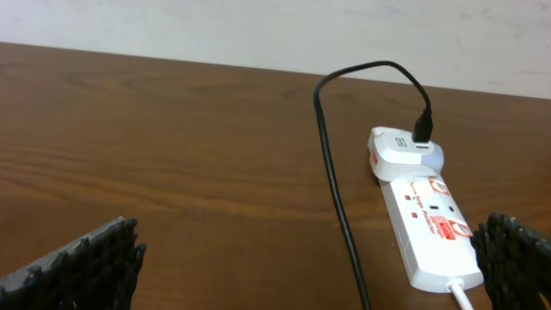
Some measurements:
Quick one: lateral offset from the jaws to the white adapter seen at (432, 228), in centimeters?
right by 11.5
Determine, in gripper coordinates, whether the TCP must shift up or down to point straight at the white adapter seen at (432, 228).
down
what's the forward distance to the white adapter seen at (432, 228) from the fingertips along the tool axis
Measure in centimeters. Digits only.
16.6
